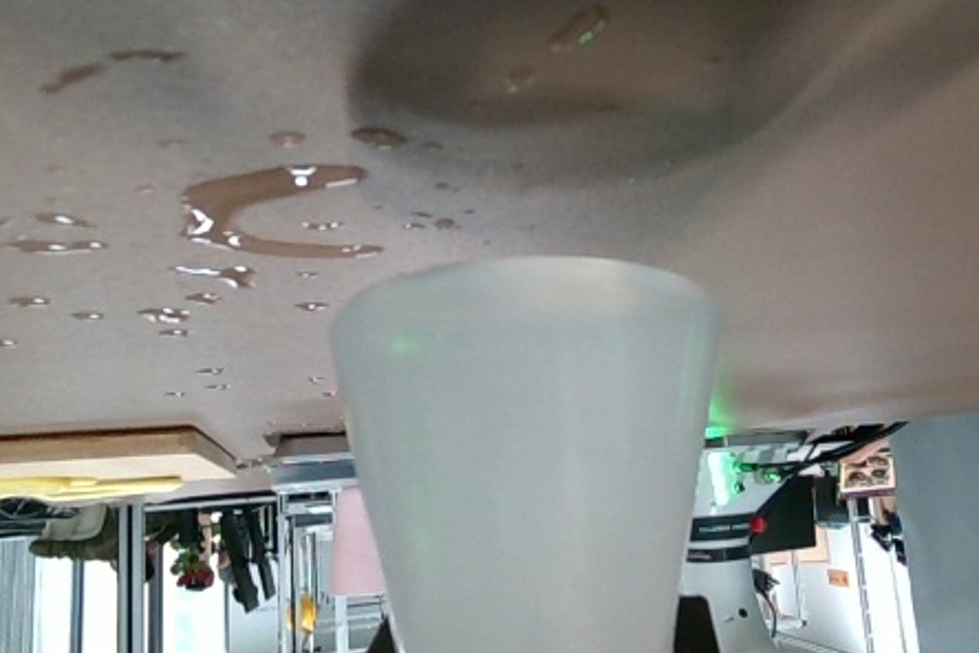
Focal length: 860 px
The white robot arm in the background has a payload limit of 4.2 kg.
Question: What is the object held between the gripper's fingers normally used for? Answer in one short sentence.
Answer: It is normally used for holding drinks.

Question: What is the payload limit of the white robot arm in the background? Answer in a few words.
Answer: 4.2 kg

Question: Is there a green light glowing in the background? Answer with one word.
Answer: Yes

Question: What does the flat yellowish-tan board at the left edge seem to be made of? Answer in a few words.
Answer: It looks like wood.

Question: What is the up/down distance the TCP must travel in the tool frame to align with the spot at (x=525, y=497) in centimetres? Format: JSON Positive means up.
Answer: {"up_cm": 3.9}

